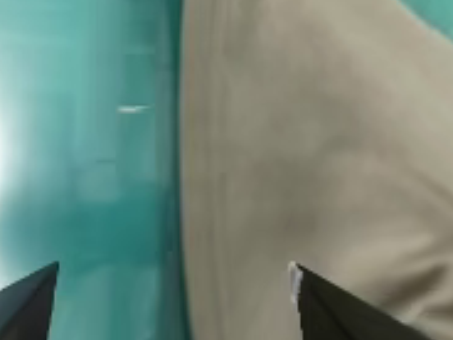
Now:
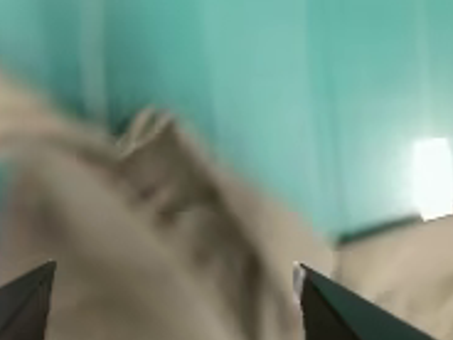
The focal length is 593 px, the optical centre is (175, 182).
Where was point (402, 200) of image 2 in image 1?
out of view
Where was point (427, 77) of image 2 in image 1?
out of view
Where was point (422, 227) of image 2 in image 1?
out of view
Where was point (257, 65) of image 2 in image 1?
out of view
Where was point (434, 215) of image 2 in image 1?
out of view
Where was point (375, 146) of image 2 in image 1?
out of view
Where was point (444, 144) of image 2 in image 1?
out of view
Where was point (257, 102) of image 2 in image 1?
out of view
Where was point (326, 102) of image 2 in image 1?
out of view
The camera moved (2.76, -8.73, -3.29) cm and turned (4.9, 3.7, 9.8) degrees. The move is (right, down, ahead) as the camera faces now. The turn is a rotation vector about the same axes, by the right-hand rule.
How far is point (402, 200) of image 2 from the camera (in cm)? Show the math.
Same point in image 1: out of view, so can't triangulate
Depth by eye: about 34.3 cm
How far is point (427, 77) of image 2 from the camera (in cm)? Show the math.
Same point in image 1: out of view, so can't triangulate
Depth by eye: about 34.8 cm
